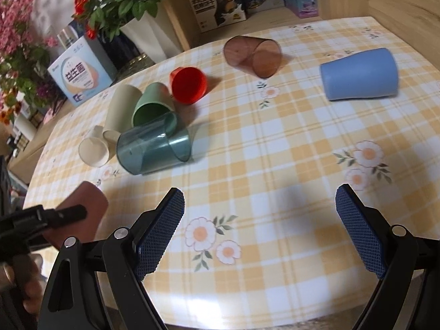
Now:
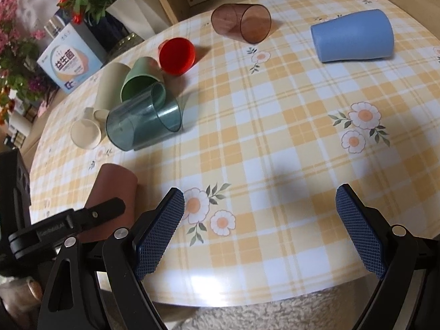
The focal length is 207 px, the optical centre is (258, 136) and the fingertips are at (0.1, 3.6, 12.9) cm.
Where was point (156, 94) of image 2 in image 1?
[168, 122]
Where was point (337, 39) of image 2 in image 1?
[344, 78]
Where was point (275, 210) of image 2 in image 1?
[280, 243]
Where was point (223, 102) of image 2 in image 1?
[233, 136]
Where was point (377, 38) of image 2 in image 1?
[382, 76]
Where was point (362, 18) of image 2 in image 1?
[369, 57]
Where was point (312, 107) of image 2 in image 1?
[319, 145]
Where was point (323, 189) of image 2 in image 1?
[327, 223]
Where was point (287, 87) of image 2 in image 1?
[296, 125]
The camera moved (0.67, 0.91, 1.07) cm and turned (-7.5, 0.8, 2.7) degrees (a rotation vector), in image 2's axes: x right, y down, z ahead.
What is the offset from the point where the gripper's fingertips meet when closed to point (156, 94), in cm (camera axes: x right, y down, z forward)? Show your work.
Same point in image 1: (168, 122)
Lens distortion: too large to triangulate
Depth by eye ≈ 24.1 cm
Right of the camera ≈ -13.1 cm
Down from the camera ≈ -5.5 cm
Offset = (right, down, depth) − fingertips = (-13.1, -5.5, 24.1) − (0.1, 3.6, 12.9) = (-13.2, -9.1, 11.2) cm
Between the fingers? no
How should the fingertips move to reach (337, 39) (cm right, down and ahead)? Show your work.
Same point in image 1: (344, 78)
Lens distortion: too large to triangulate
Depth by eye ≈ 22.4 cm
Right of the camera ≈ 9.9 cm
Down from the camera ≈ -12.0 cm
Offset = (right, down, depth) − fingertips = (9.9, -12.0, 22.4) − (0.1, 3.6, 12.9) = (9.8, -15.6, 9.5) cm
Between the fingers? no
